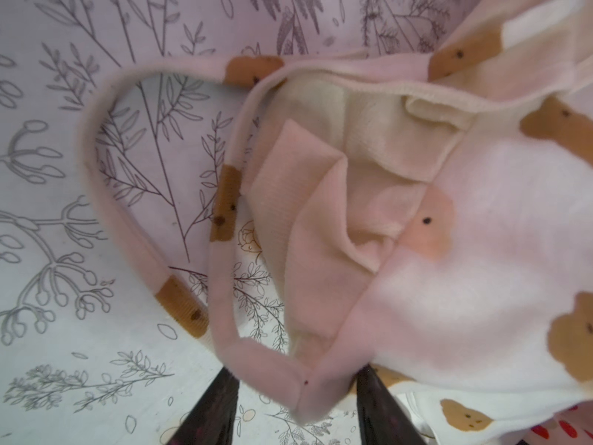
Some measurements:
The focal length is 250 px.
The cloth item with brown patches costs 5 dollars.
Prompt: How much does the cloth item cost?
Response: The cloth item costs 5 dollars.

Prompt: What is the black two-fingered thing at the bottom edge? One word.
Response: Gripper

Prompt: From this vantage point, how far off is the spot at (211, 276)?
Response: Roughly 110 mm from the viewpoint.

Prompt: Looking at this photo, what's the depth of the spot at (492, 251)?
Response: Depth: 82 mm.

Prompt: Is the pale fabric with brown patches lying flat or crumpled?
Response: Crumpled and partly folded

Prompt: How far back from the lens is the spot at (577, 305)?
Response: 81 mm from the camera.

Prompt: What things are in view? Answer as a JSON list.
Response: ["pale cloth item with brown patches", "long fabric straps", "white plant-print fabric", "black gripper fingers", "red patterned fabric"]

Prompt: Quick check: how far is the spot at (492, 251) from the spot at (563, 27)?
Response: Somewhere around 82 mm.

